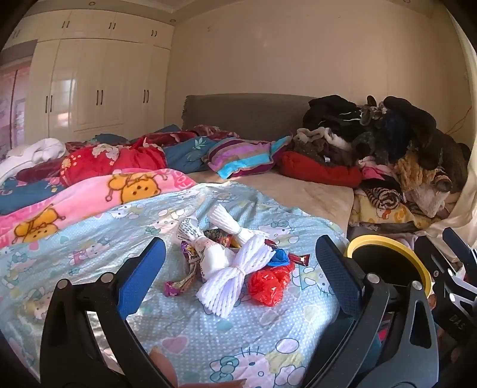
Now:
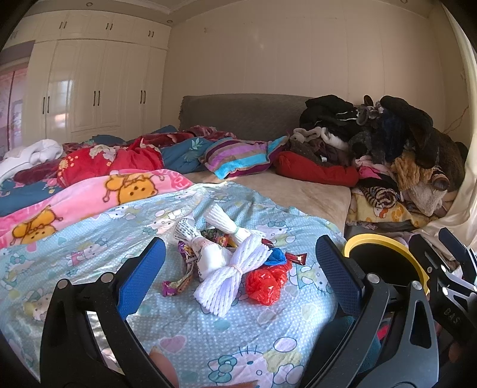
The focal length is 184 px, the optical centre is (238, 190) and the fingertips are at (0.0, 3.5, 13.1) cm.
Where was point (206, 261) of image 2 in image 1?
[209, 261]
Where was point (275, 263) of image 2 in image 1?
[278, 264]
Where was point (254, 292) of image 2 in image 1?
[257, 293]
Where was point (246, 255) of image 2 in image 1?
[249, 256]
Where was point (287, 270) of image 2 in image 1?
[290, 271]
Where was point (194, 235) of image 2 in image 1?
[197, 235]
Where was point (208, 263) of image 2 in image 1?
[211, 263]
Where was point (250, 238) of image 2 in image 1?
[254, 239]
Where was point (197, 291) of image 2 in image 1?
[200, 291]
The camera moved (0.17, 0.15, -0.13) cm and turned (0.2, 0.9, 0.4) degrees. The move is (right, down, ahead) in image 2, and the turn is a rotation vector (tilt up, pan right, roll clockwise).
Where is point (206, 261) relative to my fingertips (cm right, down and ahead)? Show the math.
In image 1: (209, 261)
Lens distortion: small
Without the rotation = (209, 261) rotated by (-0.2, -0.9, -0.4) degrees = (206, 262)
Parallax in y = 262 − 261 = 1 px, too small to triangulate
Estimated depth ≈ 28.1 cm
Right of the camera ≈ -5.2 cm
Down from the camera ≈ 11.6 cm
Offset = (right, down, depth) − fingertips = (-5.2, 11.6, 28.1) − (0.0, 3.5, 13.1) = (-5.2, 8.1, 15.0) cm
Between the fingers? no
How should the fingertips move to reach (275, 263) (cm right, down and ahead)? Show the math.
In image 1: (278, 264)
Lens distortion: small
Without the rotation = (278, 264) rotated by (-0.2, -0.9, -0.4) degrees = (276, 264)
Parallax in x = 276 − 275 = 1 px, too small to triangulate
Estimated depth ≈ 30.3 cm
Right of the camera ≈ 6.5 cm
Down from the camera ≈ 13.0 cm
Offset = (right, down, depth) − fingertips = (6.5, 13.0, 30.3) − (0.0, 3.5, 13.1) = (6.5, 9.5, 17.2) cm
Between the fingers? no
